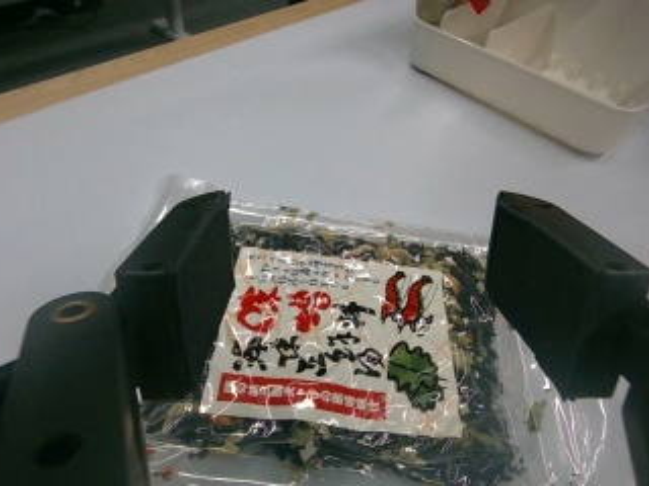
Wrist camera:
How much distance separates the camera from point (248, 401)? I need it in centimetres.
19.8 centimeters
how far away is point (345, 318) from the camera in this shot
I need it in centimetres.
23.1 centimeters
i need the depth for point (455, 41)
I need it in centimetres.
39.6 centimeters
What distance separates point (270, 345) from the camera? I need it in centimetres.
21.7 centimeters
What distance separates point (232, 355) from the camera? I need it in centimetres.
21.3 centimeters
